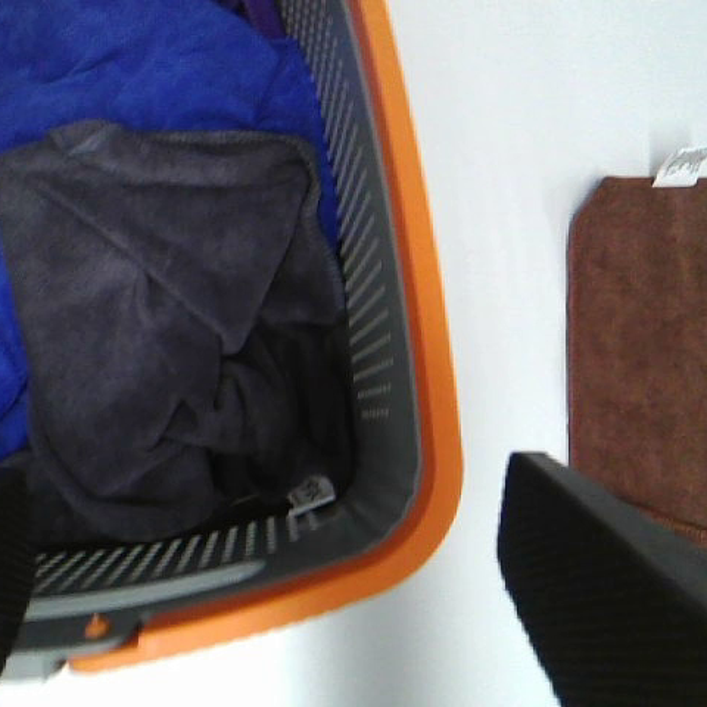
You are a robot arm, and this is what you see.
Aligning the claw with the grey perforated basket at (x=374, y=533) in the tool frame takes 4.4cm right and 9.4cm down.
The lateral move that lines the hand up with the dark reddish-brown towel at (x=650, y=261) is 24.2cm right.
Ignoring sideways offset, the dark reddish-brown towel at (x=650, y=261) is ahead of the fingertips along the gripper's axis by 32.4cm.
